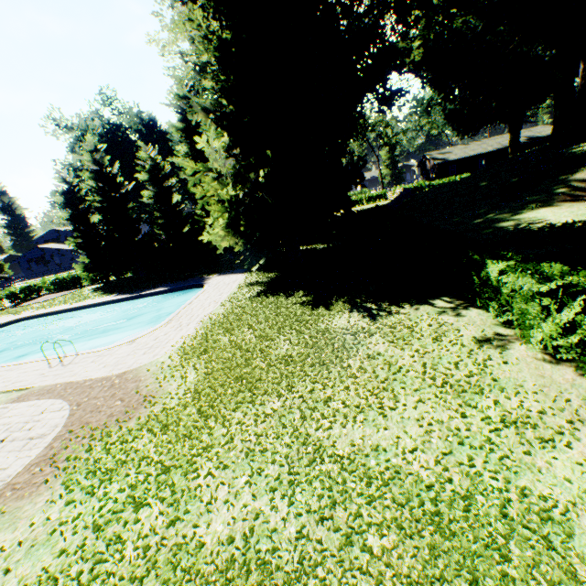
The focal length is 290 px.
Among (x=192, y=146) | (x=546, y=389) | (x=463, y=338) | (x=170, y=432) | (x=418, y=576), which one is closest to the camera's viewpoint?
(x=418, y=576)

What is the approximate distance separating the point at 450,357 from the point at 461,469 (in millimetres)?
3243

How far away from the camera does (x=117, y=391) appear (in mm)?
9648

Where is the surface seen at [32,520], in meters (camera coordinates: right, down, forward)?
(-5.03, 4.39, 5.66)

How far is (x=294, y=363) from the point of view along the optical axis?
8.73 m

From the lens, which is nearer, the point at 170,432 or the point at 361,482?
the point at 361,482

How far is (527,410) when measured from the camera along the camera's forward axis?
5508 millimetres

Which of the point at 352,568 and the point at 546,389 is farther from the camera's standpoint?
the point at 546,389

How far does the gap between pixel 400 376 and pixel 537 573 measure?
13.1 feet

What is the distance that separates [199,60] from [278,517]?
792 inches

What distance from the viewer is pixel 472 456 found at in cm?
486

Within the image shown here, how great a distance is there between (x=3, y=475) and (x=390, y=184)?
8681 cm

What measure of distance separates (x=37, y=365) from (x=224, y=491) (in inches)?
524

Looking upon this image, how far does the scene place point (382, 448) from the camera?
5.39 meters

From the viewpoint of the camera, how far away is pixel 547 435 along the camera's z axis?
499 cm

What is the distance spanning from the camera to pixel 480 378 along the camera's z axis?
6.52 m

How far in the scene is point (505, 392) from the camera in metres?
6.02

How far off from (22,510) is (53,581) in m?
2.37

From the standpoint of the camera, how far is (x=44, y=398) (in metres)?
10.3

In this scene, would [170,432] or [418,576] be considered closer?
[418,576]

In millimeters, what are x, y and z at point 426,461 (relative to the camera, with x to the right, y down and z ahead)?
(2268, 2876, 4988)

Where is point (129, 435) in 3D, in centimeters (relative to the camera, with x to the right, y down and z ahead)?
(-413, 360, 741)

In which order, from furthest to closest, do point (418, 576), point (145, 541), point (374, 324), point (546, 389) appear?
point (374, 324)
point (546, 389)
point (145, 541)
point (418, 576)
